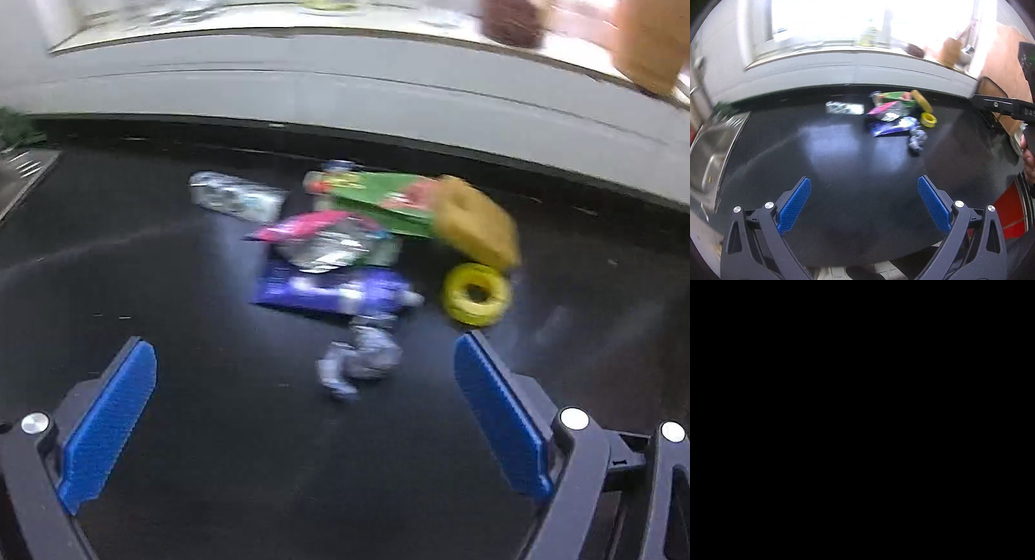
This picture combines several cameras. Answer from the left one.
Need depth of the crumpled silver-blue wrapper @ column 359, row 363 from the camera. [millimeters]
It's 310 millimeters away.
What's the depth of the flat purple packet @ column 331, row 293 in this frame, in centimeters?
Estimated at 35.5 centimeters.
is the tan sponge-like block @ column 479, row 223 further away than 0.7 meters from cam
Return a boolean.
False
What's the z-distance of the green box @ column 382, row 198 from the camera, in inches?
Around 14.6 inches.
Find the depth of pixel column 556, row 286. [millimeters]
It's about 369 millimeters away.
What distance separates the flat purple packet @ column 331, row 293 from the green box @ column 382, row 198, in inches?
Straight line: 4.1 inches.
